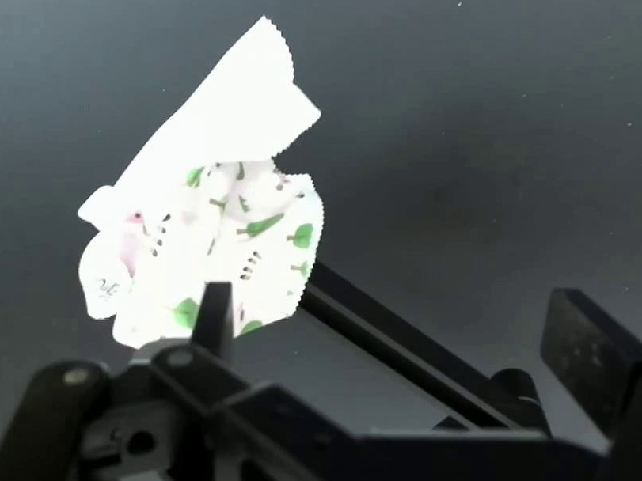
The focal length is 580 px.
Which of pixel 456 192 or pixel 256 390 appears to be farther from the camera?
pixel 456 192

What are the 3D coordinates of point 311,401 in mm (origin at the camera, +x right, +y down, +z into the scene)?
(-10, 166, 599)

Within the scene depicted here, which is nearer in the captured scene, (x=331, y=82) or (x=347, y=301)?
(x=347, y=301)

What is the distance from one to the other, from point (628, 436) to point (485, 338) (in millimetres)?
476

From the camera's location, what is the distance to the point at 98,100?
482 mm

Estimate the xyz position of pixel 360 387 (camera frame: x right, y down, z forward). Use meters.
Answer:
(0.039, 0.147, 0.586)

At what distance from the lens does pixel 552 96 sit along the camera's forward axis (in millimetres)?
454

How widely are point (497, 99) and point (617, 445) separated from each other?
1.324ft

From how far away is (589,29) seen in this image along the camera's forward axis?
0.433 m

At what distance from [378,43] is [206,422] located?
399 mm

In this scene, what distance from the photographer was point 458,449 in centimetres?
9.5

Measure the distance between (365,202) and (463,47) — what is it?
14.4cm

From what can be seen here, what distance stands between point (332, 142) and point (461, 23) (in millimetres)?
131

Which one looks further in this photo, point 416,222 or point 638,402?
point 416,222

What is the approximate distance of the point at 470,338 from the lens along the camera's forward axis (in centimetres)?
55.2

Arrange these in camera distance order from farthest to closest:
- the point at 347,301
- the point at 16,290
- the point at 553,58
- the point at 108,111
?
the point at 16,290, the point at 108,111, the point at 553,58, the point at 347,301

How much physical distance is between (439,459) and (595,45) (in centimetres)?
42.7

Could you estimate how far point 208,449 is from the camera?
0.331ft

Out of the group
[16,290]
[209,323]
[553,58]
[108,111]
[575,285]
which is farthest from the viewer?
[16,290]

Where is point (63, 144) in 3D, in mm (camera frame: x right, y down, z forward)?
(-228, -85, 501)

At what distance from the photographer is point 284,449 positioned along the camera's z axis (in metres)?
0.083

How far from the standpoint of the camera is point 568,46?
1.438 feet

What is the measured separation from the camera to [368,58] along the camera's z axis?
0.451m
